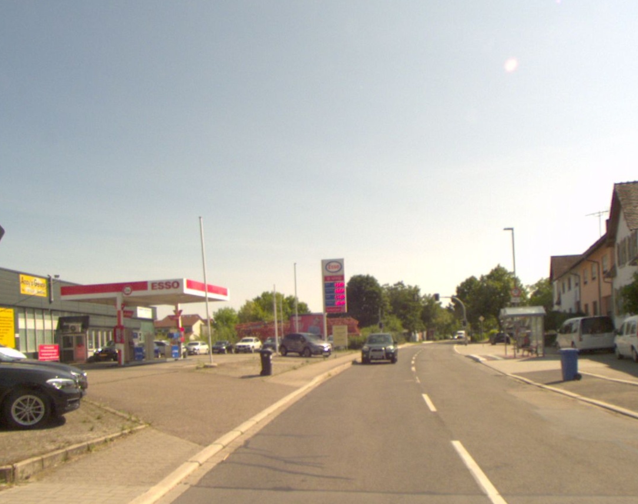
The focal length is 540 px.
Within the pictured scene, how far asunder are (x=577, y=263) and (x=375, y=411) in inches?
1797

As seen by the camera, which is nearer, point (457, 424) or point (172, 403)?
point (457, 424)

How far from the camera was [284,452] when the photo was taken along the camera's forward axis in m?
7.24

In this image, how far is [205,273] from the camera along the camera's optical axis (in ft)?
82.5

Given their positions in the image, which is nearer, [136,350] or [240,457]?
[240,457]

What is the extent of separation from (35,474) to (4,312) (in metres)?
30.6

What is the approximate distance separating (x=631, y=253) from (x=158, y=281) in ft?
83.2

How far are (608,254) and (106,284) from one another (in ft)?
105

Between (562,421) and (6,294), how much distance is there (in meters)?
32.6

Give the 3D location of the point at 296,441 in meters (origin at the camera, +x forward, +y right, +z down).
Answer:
(7.99, -0.36, 2.99)

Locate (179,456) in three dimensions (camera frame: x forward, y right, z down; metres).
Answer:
(6.83, -1.89, 2.77)

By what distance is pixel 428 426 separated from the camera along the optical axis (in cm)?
842

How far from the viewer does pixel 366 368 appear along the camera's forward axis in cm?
2118

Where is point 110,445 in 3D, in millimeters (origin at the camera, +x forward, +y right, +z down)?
(7379, -3056, 2827)

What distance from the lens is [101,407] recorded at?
10882mm

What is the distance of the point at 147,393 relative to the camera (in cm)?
1458

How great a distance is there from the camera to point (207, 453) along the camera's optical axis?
279 inches

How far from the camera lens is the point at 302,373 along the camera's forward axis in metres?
20.3

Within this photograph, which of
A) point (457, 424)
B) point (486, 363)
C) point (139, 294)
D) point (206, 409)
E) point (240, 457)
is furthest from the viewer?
point (139, 294)

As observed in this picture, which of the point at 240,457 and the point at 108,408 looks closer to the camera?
the point at 240,457

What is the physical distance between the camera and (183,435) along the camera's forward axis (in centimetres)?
844

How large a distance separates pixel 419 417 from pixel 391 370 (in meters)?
11.1

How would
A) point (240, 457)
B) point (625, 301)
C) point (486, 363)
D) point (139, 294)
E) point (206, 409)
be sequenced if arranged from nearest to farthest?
point (240, 457), point (206, 409), point (486, 363), point (625, 301), point (139, 294)
